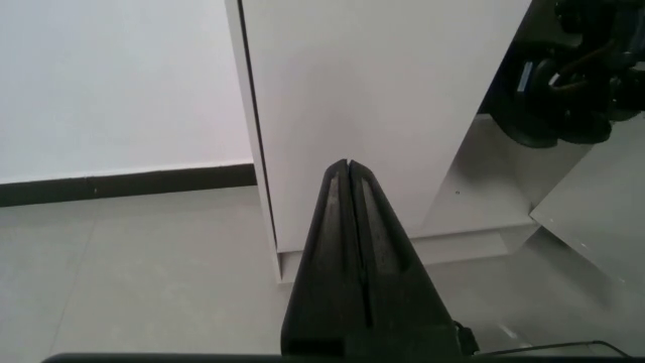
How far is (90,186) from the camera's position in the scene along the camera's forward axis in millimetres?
549

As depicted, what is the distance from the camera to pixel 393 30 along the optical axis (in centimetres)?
21.4

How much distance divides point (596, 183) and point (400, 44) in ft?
1.059

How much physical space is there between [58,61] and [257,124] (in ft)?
1.116

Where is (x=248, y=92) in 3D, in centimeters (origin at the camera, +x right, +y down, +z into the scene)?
(-5.1, -6.5, 22.9)

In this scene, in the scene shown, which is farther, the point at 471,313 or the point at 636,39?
the point at 471,313

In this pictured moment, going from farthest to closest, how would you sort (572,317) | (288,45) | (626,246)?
(572,317)
(626,246)
(288,45)

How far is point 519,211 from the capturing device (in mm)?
467

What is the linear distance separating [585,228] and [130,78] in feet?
2.032

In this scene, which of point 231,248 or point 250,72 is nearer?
point 250,72

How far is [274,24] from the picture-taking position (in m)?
0.198

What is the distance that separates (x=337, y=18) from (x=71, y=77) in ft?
1.333

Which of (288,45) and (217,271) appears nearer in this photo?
(288,45)

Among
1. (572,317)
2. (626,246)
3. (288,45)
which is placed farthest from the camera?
(572,317)

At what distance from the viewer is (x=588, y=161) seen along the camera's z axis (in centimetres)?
37.8

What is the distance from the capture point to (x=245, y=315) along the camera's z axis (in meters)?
0.475

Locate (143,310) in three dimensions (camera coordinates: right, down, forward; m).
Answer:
(-0.260, 0.184, 0.476)

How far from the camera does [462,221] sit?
0.459 metres

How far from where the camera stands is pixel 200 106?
47.9 cm

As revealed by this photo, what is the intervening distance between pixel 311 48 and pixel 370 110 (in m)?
0.072

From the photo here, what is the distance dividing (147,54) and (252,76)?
279 millimetres

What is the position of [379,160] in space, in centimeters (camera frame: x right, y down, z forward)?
(5.5, -2.3, 31.0)

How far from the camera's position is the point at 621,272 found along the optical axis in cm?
38.4
